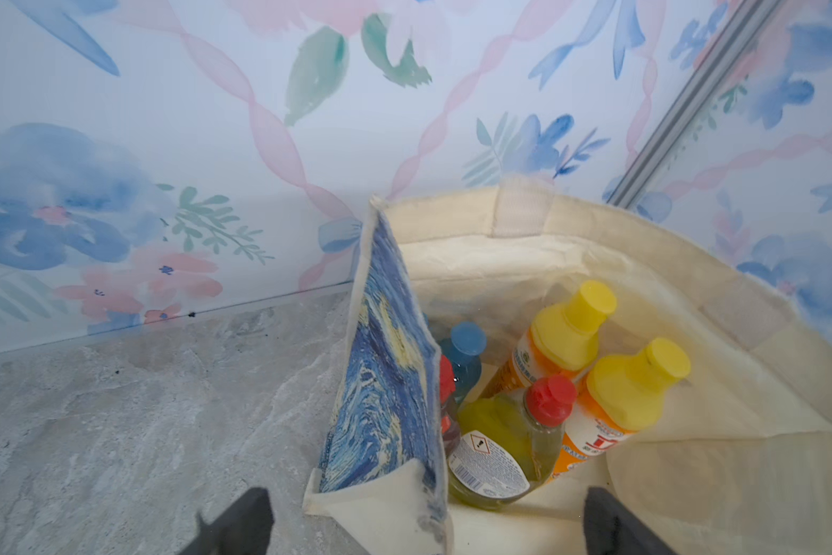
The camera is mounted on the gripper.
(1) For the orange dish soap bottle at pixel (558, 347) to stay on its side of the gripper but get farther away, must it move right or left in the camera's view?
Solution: Right.
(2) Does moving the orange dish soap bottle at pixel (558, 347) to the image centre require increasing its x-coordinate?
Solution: No.
